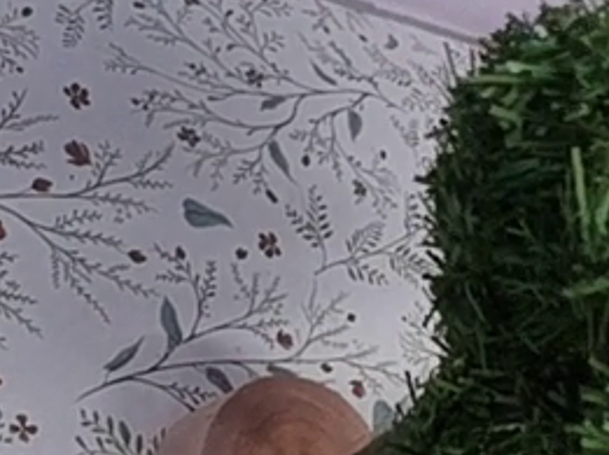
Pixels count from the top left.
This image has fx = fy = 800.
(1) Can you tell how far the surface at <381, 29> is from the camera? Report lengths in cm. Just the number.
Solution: 69.1
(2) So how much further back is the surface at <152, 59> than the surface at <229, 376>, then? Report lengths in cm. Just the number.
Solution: 7.5
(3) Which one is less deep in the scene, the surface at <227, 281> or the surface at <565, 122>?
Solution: surface at <565, 122>
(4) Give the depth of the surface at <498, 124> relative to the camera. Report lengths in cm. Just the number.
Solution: 18.3
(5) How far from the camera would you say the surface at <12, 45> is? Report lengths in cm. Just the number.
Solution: 42.0
